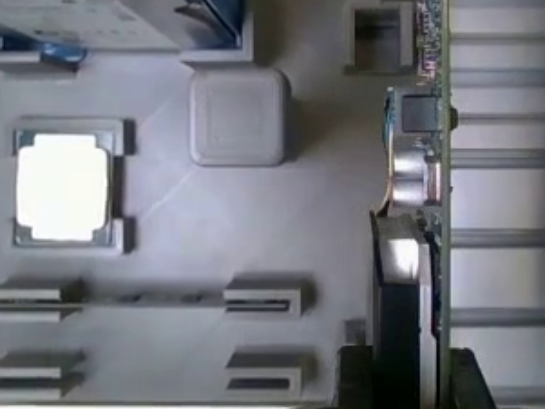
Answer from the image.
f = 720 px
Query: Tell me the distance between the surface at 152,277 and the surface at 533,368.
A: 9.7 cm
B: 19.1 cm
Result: B
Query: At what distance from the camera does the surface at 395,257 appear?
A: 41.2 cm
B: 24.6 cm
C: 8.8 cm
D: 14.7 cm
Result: D
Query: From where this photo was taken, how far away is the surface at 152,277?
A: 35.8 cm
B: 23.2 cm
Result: A
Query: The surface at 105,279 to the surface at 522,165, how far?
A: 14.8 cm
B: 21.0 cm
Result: B
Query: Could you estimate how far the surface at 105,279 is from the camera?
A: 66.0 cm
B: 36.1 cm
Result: B
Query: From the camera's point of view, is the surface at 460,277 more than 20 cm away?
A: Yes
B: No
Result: A
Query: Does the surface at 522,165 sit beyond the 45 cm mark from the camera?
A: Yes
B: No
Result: B
